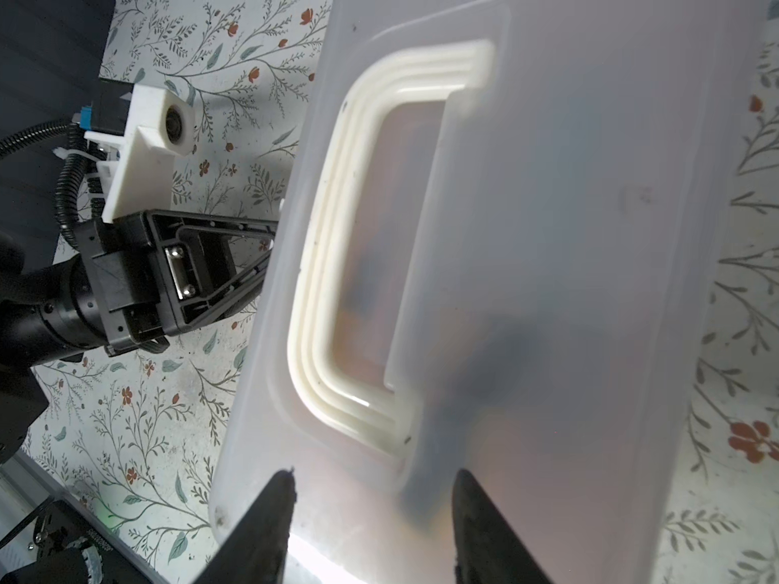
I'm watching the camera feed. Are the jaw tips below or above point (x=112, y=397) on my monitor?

below

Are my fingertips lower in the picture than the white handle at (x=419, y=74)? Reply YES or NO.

YES

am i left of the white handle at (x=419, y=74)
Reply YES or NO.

YES

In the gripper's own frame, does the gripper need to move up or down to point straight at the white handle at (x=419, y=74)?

up

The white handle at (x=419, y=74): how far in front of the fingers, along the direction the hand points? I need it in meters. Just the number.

0.071

